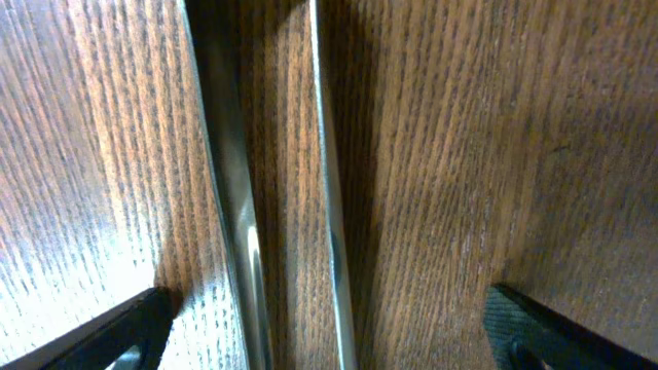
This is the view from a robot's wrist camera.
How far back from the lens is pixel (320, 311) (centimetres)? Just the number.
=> 9.8
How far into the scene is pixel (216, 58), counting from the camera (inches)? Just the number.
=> 2.8
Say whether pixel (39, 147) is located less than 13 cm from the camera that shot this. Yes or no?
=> yes
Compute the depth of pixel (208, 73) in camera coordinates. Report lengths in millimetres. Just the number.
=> 72
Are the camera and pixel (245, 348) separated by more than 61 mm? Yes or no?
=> yes
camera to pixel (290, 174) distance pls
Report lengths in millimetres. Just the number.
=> 82
